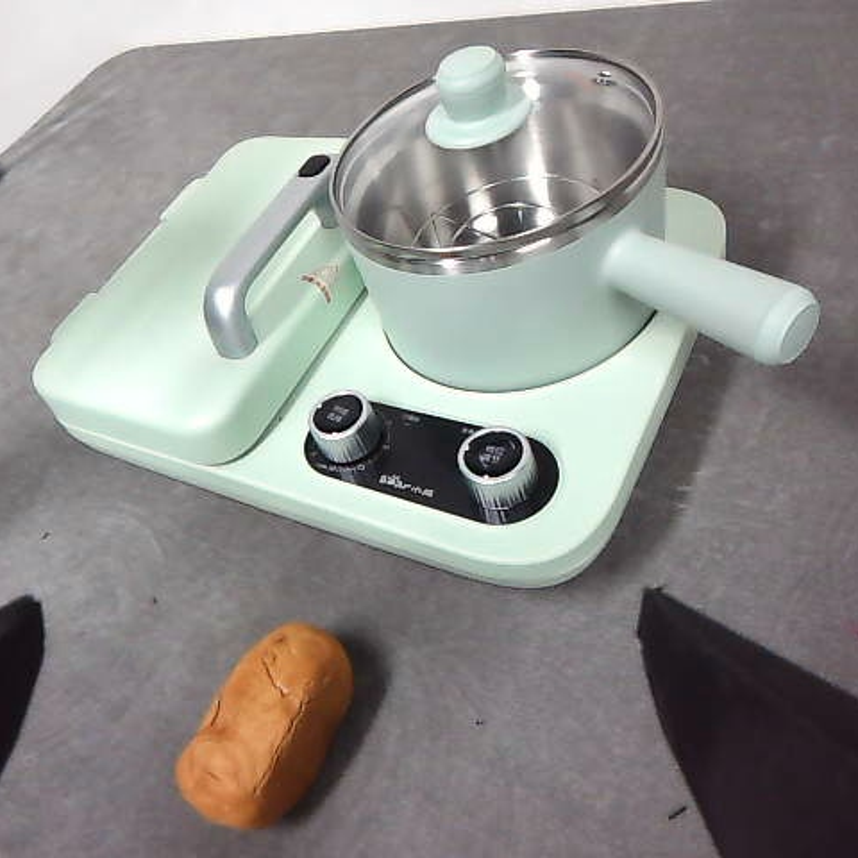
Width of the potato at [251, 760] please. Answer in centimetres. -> around 5 cm
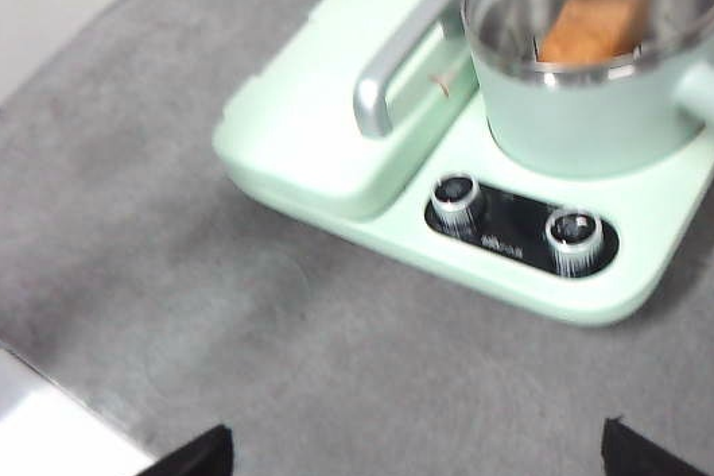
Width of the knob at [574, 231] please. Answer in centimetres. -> around 3 cm
